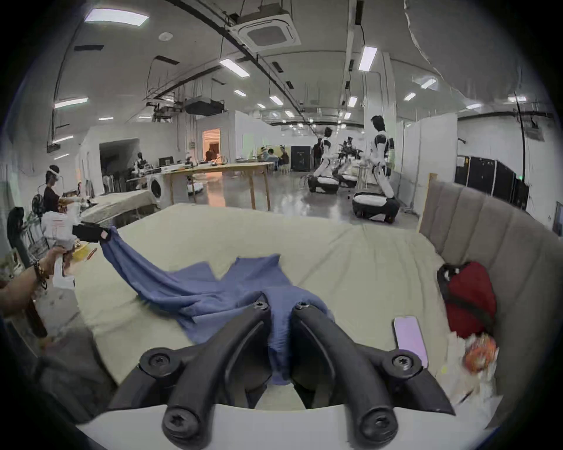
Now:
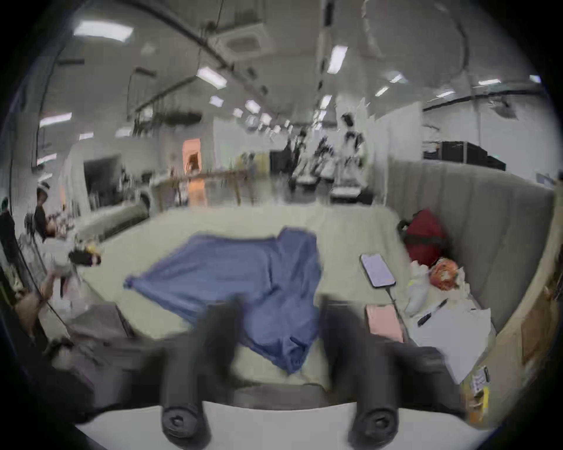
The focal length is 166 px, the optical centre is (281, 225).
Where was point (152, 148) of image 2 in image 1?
[171, 135]
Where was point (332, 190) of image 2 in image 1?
[355, 196]
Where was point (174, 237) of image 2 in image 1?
[167, 247]
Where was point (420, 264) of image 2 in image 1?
[458, 337]
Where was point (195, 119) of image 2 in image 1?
[216, 110]
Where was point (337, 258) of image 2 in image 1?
[364, 322]
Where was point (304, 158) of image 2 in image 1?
[327, 158]
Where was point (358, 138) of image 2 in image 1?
[388, 144]
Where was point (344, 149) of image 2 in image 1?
[372, 155]
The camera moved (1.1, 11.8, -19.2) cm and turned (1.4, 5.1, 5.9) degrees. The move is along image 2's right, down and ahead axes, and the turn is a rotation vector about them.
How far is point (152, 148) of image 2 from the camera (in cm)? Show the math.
Same point in image 1: (171, 135)
Lens distortion: too large to triangulate
Depth by eye ≈ 573.5 cm
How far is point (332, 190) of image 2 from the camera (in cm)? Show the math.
Same point in image 1: (355, 196)
Lens distortion: small
Corrected for the turn = (355, 196) rotated by (-1.4, -5.1, -5.9) degrees = (335, 195)
Parallax in y = 195 - 190 = 5 px, too small to triangulate
Depth by eye ≈ 259.0 cm
